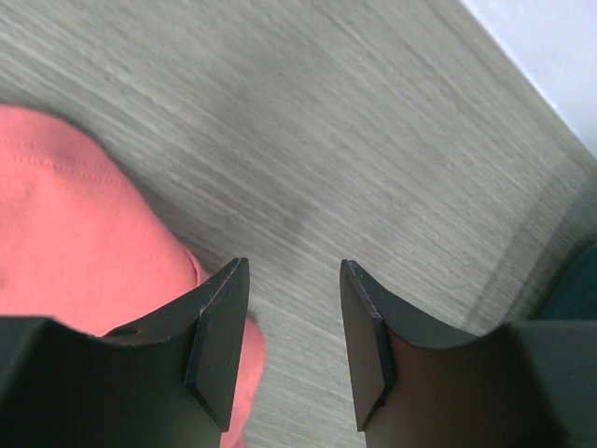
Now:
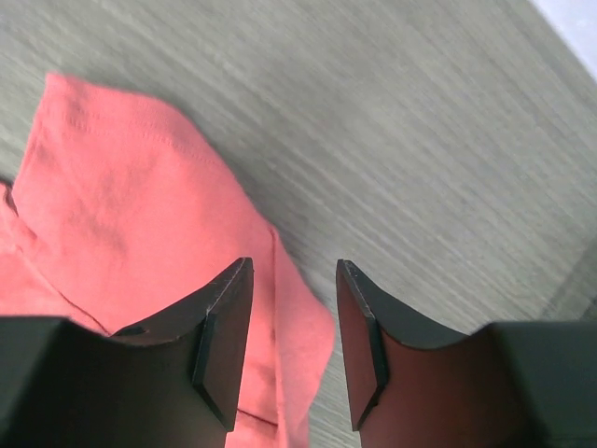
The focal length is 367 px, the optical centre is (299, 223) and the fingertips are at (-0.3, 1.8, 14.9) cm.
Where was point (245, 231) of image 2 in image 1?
[155, 254]
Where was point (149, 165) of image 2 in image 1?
[25, 192]
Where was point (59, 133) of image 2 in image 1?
out of view
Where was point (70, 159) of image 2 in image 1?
out of view
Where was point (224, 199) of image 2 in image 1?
[125, 221]
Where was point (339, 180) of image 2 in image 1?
[254, 187]
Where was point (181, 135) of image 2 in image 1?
[68, 153]
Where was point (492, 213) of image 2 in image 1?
[421, 205]
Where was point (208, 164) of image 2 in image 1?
[103, 184]
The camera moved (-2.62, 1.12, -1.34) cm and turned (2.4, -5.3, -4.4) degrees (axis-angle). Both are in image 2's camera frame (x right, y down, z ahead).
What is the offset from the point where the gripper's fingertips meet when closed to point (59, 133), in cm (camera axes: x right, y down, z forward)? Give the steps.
Match in image 1: out of view, so can't triangulate
Depth by eye ≈ 14.9 cm
Right of the camera ≈ -9.9 cm
Down from the camera ≈ -3.7 cm
Offset = (right, down, depth) - fingertips = (-9.9, -3.7, 14.9) - (-0.3, 1.8, 14.9) = (-9.6, -5.5, 0.0) cm
Between the fingers? no
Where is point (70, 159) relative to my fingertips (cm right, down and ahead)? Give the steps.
Match in image 1: out of view, so can't triangulate
Depth by eye ≈ 15.2 cm
Right of the camera = (x - centre x) * depth / focal length = (70 - 299) * 15.2 / 367 = -9.5 cm
Down from the camera = (y - centre y) * depth / focal length = (159 - 223) * 15.2 / 367 = -2.7 cm
Offset = (right, down, depth) - fingertips = (-9.5, -2.7, 15.2) - (-0.3, 1.8, 14.9) = (-9.2, -4.5, 0.3) cm
Between the fingers? no
